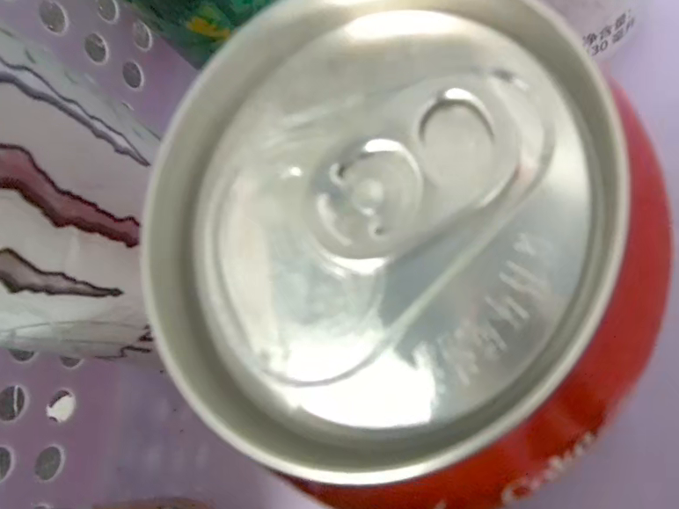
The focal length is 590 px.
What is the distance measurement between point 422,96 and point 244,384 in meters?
0.036

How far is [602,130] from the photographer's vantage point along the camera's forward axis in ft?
0.185

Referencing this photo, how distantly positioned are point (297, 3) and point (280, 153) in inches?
0.73

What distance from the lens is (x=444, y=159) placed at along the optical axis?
0.064 m

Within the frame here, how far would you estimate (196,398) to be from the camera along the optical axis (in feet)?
0.220

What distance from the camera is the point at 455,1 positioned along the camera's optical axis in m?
0.068

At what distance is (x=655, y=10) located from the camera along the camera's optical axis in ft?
0.561

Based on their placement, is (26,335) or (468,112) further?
(26,335)

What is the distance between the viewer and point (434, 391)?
59 millimetres

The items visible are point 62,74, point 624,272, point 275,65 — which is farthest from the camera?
point 62,74

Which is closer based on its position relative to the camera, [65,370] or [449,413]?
[449,413]

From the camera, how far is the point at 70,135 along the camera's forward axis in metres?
0.125

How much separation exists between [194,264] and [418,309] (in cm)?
2.8

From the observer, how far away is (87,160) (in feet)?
0.420

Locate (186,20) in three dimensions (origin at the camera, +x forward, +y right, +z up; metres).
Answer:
(0.191, -0.044, 0.066)

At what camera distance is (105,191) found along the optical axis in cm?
13.2

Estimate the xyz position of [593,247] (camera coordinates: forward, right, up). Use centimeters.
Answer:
(5.5, 2.5, 0.1)

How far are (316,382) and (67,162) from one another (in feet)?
0.264

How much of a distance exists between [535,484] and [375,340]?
2.4 cm

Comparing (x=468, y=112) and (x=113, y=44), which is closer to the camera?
(x=468, y=112)

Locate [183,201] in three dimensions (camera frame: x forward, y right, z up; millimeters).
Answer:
(77, -18, 6)

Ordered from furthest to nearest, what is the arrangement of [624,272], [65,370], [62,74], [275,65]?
[65,370]
[62,74]
[275,65]
[624,272]
